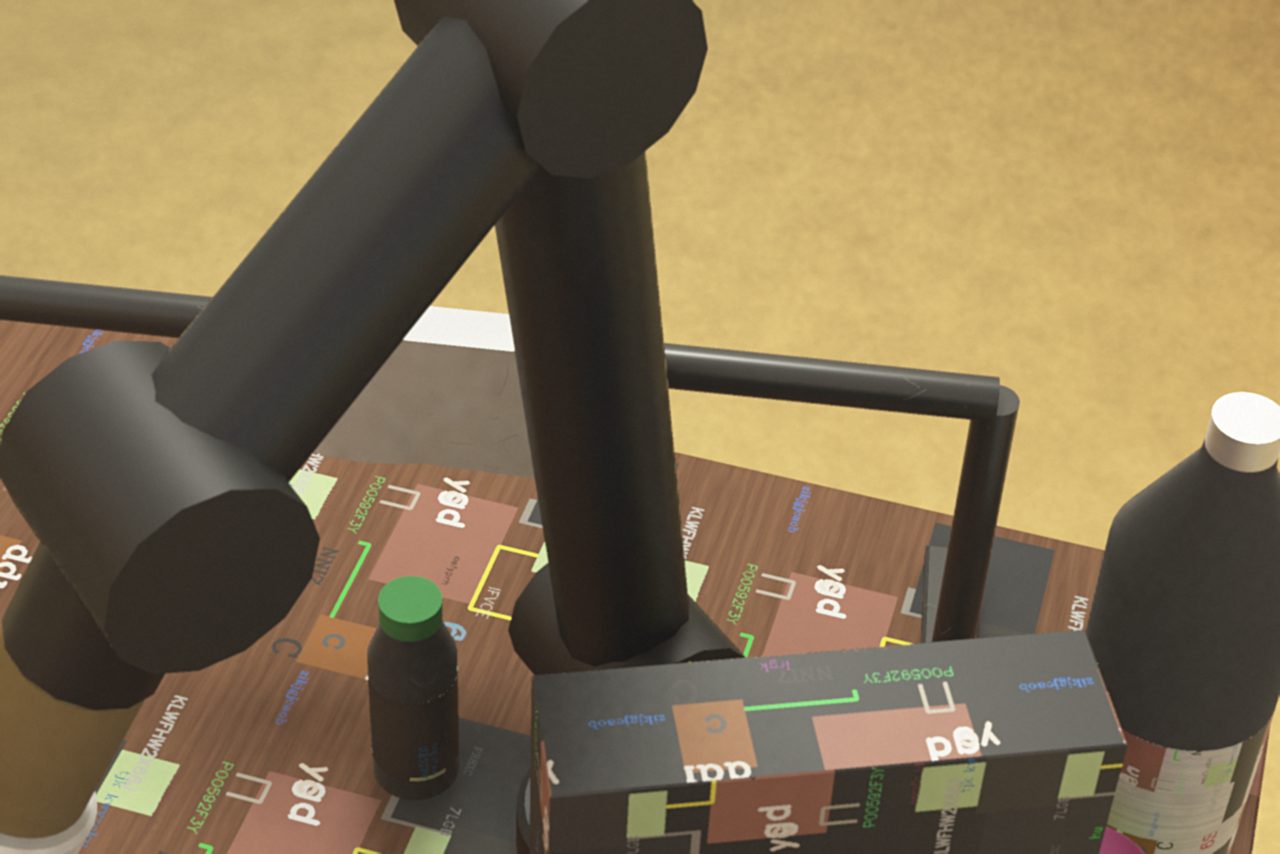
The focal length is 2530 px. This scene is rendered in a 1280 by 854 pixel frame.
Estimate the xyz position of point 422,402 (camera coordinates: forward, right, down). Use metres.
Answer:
(1.219, -0.105, -0.012)

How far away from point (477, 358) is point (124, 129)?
1.787 m

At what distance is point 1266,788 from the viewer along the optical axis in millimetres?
2244

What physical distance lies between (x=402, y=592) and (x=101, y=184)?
1.727m

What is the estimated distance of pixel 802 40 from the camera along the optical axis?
306.4 cm

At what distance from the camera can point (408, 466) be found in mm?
1426

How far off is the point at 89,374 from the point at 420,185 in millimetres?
125

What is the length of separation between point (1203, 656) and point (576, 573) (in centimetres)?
26.3

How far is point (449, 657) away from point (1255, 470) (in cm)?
39.6

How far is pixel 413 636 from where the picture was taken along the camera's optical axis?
1181 mm

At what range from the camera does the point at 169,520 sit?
0.786m

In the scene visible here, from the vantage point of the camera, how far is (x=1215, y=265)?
9.114ft

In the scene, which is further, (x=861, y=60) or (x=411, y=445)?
(x=861, y=60)

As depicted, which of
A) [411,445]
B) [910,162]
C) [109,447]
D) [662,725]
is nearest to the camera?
[109,447]

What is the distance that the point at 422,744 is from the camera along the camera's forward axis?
122.5 cm

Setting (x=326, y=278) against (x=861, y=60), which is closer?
(x=326, y=278)

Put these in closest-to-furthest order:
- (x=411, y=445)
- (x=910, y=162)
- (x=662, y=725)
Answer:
(x=662, y=725) < (x=411, y=445) < (x=910, y=162)

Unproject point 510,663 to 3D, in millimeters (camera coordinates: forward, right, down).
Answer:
(1321, -68, 123)

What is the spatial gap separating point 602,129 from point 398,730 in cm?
44.5

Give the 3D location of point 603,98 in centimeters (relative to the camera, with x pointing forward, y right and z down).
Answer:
(85.4, -1.2, -11.1)

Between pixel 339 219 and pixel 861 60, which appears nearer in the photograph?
pixel 339 219

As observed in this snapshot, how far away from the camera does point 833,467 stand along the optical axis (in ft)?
8.275

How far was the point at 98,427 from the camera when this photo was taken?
2.672 ft
